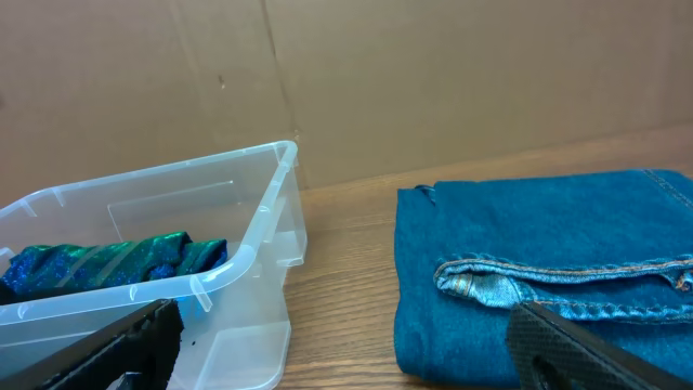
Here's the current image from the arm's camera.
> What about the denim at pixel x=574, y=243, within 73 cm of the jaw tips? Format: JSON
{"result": true}
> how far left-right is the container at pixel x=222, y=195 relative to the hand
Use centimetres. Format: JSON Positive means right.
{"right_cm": -16.7}
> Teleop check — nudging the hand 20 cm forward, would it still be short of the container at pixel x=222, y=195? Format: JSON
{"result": true}
